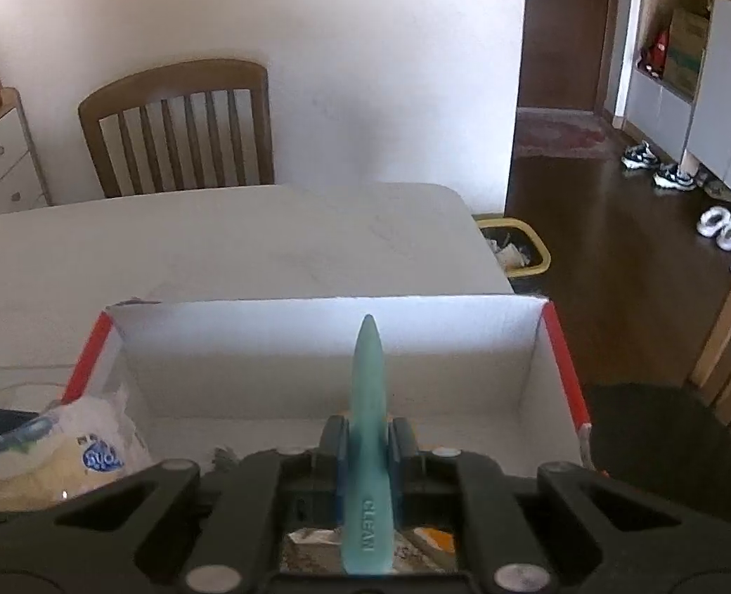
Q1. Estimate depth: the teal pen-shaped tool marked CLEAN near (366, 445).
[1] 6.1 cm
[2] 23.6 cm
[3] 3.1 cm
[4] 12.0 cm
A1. 4

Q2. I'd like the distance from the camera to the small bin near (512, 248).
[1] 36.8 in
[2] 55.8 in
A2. 2

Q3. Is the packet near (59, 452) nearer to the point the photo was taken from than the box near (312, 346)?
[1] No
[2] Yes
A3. 2

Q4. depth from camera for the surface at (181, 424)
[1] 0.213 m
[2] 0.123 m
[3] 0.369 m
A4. 3

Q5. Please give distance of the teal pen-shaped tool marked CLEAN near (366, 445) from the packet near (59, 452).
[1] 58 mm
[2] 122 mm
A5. 2

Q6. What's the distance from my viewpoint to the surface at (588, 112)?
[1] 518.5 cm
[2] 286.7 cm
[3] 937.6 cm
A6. 2

